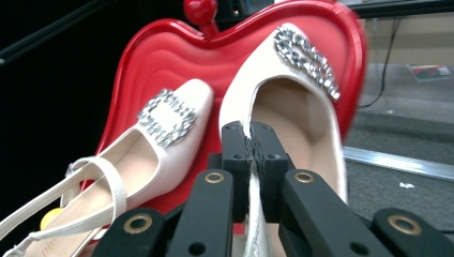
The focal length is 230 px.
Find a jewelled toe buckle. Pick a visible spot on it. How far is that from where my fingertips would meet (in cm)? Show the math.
Where the fingertips would meet: pixel (244, 141), depth ≈ 11.2 cm
Jewelled toe buckle: pixel (166, 117), depth ≈ 20.1 cm
Forward = object depth - fingertip depth = 20.1 - 11.2 = 8.9 cm
Right of the fingertips ≈ -6.1 cm
Down from the fingertips ≈ -1.6 cm
Distance = √(forward² + right² + down²) = √(8.9² + (-6.1)² + (-1.6)²) = 10.9 cm
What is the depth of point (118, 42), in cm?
114.6
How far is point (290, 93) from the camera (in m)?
0.175
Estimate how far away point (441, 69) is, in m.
1.566
